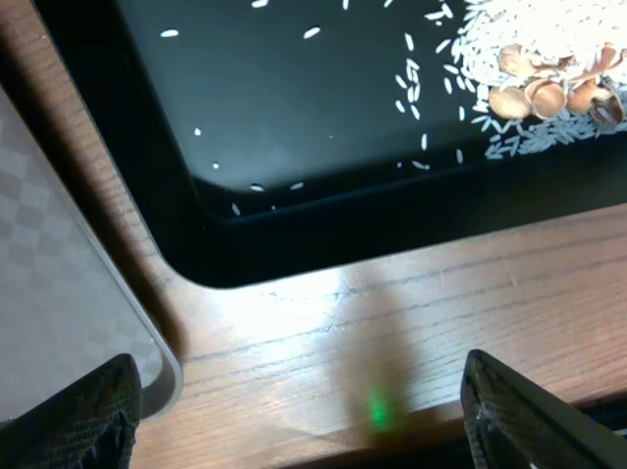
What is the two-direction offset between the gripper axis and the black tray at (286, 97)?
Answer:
3 mm left, 49 mm up
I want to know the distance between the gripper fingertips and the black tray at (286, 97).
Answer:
About 124 mm
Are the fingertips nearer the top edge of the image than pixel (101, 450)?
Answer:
Yes
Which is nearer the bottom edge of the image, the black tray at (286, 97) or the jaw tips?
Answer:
The jaw tips
